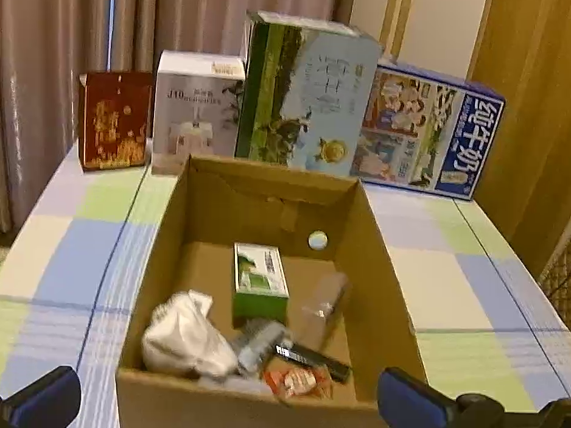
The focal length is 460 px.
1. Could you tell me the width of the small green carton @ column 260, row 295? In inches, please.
2.3
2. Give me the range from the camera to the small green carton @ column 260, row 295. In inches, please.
18.4
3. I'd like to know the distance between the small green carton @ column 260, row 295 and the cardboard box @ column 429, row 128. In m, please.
0.507
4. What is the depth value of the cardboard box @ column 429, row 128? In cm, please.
74.0
